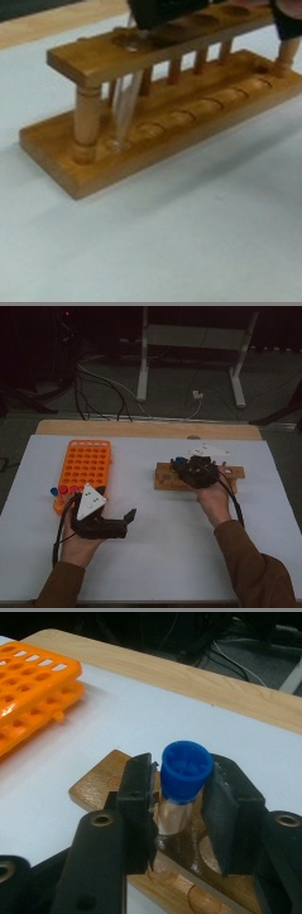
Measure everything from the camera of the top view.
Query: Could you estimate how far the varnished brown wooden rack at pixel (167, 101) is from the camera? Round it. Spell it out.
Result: Fourteen inches
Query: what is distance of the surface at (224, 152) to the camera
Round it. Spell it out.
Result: Thirteen inches
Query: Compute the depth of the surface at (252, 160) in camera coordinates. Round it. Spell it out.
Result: Thirteen inches
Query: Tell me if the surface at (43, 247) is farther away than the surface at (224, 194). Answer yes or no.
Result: No
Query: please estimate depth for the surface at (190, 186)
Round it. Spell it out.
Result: Twelve inches
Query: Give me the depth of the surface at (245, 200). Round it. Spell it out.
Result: Twelve inches
